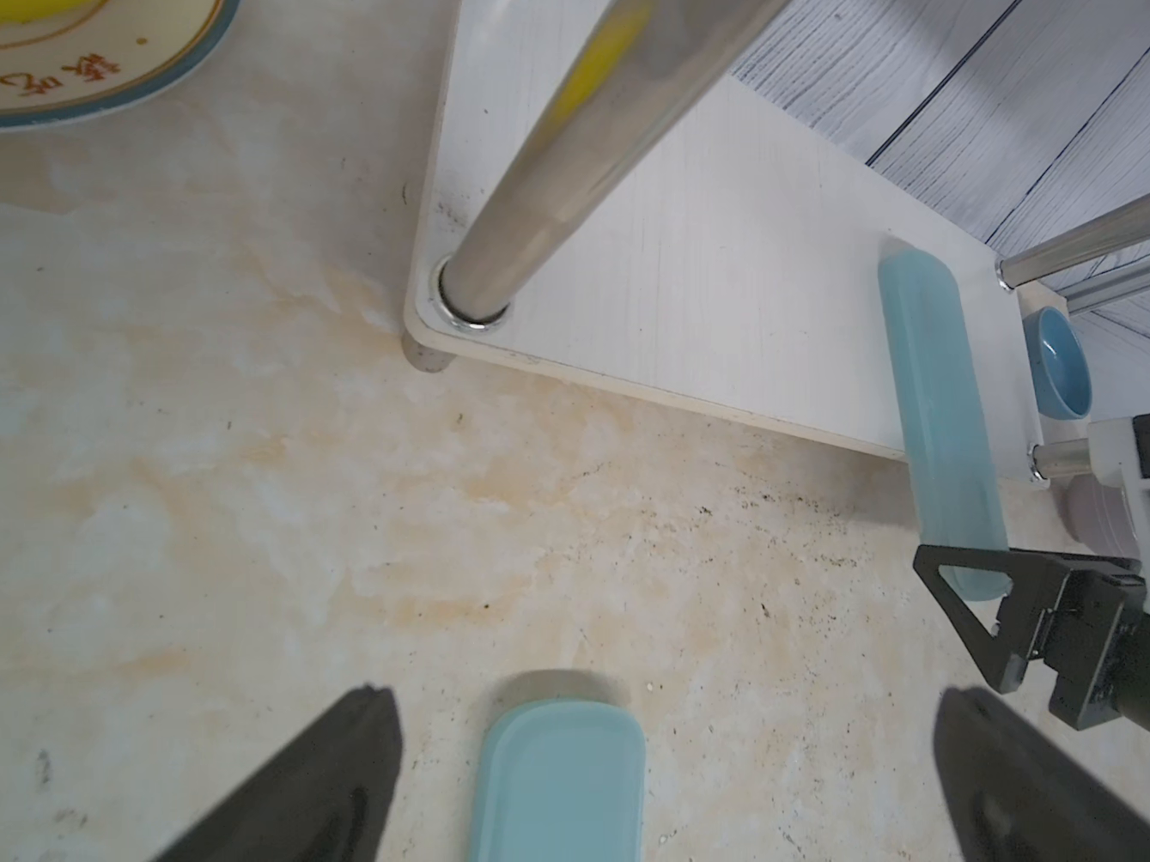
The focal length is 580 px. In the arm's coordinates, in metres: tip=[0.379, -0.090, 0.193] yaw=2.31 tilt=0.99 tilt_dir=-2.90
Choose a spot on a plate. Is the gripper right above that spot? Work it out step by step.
Plate: pixel (199, 37)
Going straight down, the gripper lands at: (391, 648)
Gap right in the picture ≈ -0.107 m
Gap up in the picture ≈ 0.211 m
Picture right, in the arm's axes = (cos(yaw), sin(yaw)) = (cos(2.31), sin(2.31)) = (-0.674, 0.739)
Picture up, in the arm's axes = (-sin(yaw), cos(yaw)) = (-0.739, -0.674)
Move = gap right * picture right + gap up * picture up = -0.107 * (-0.674, 0.739) + 0.211 * (-0.739, -0.674) = (-0.084, -0.221) m
Target = tip + move = (0.379, -0.090) + (-0.084, -0.221) = (0.295, -0.311) m
Distance to move = sqrt((-0.084)^2 + (-0.221)^2) = 0.236 m
Lined up (within 0.02 m)? 0.236 >= 0.02, so no
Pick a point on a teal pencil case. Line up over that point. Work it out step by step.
Teal pencil case: pixel (935, 403)
Going straight down, the gripper lands at: (391, 648)
Gap right in the picture ≈ 0.284 m
Gap up in the picture ≈ 0.125 m
Picture right, in the arm's axes = (cos(yaw), sin(yaw)) = (cos(2.31), sin(2.31)) = (-0.674, 0.739)
Picture up, in the arm's axes = (-sin(yaw), cos(yaw)) = (-0.739, -0.674)
Move = gap right * picture right + gap up * picture up = 0.284 * (-0.674, 0.739) + 0.125 * (-0.739, -0.674) = (-0.284, 0.126) m
Target = tip + move = (0.379, -0.090) + (-0.284, 0.126) = (0.095, 0.036) m
Distance to move = sqrt((-0.284)^2 + 0.126^2) = 0.311 m
Lined up before the move (within 0.02 m)? 0.311 >= 0.02, so no
